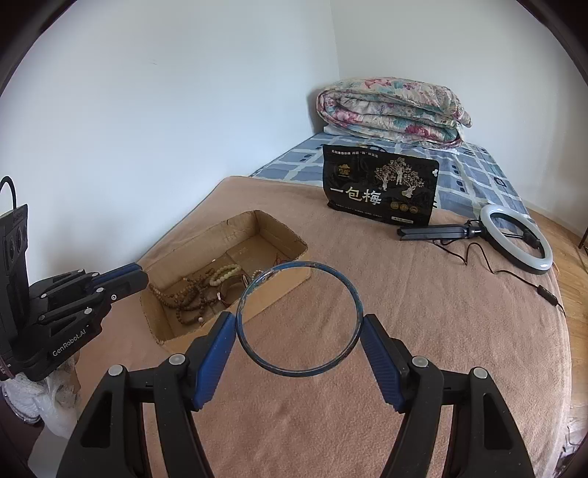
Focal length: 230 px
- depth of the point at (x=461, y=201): 51.3 cm
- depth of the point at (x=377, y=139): 93.7 cm
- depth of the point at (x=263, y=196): 58.0 cm
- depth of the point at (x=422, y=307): 29.9 cm
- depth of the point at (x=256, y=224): 44.8 cm
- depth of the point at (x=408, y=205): 39.5 cm
